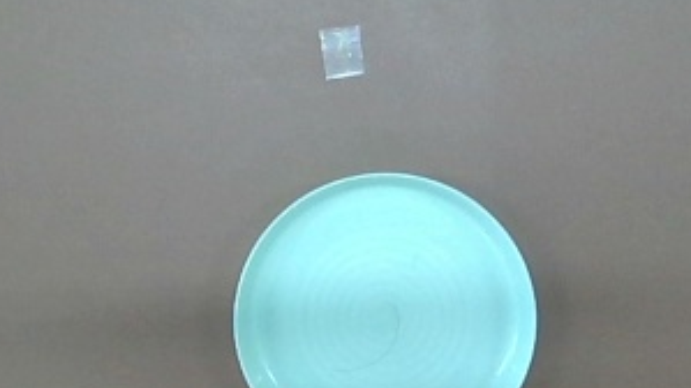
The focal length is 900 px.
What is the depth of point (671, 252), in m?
0.553
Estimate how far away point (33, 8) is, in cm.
54.4
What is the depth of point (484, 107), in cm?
54.5
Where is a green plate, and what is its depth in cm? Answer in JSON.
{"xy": [387, 310], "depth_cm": 56.0}
